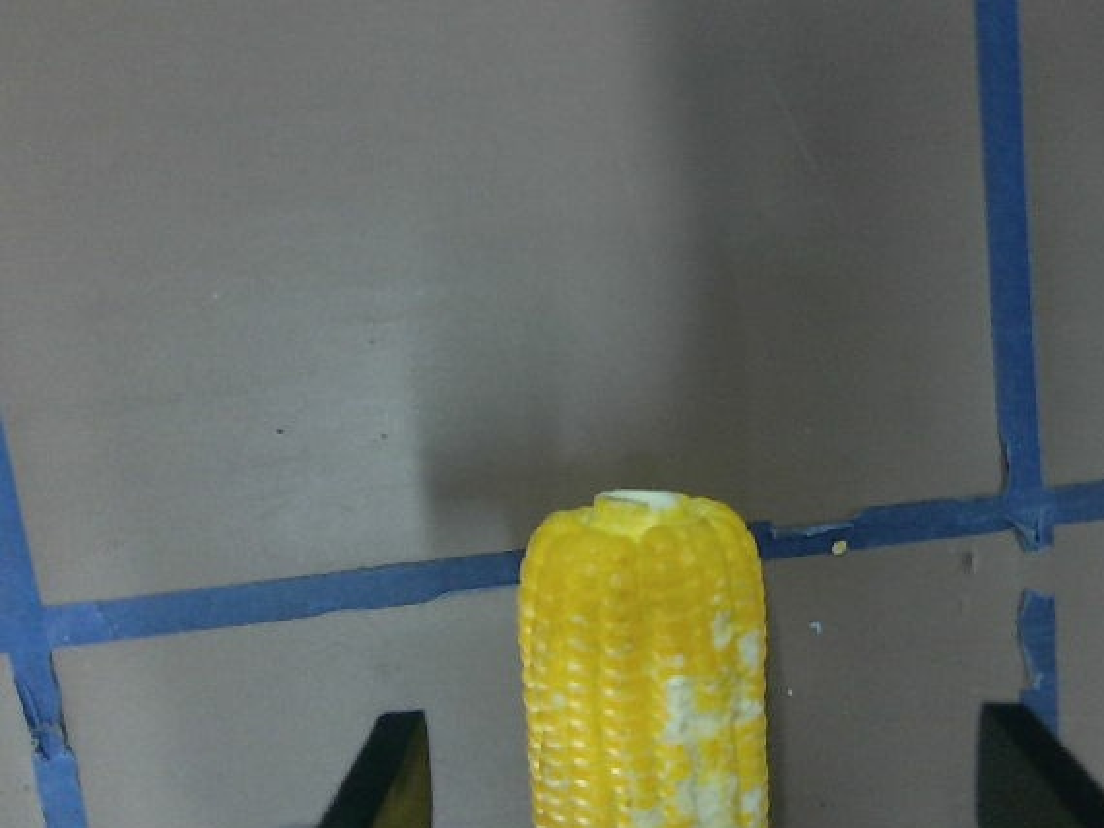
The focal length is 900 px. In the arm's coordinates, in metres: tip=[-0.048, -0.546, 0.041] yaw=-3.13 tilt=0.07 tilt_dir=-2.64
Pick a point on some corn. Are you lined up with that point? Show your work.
Corn: pixel (641, 596)
Going straight down, the gripper lands at: (687, 702)
Error right in the picture ≈ -0.008 m
Error up in the picture ≈ 0.020 m
Picture right, in the arm's axes = (cos(yaw), sin(yaw)) = (cos(-3.13), sin(-3.13)) = (-1.000, -0.012)
Picture up, in the arm's axes = (-sin(yaw), cos(yaw)) = (0.012, -1.000)
Move = error right * picture right + error up * picture up = -0.008 * (-1.000, -0.012) + 0.020 * (0.012, -1.000) = (0.008, -0.020) m
Target = tip + move = (-0.048, -0.546) + (0.008, -0.020) = (-0.040, -0.566) m
Length of the move = sqrt(0.008^2 + (-0.020)^2) = 0.022 m
Lined up (within 0.02 m)? 0.022 >= 0.02, so no
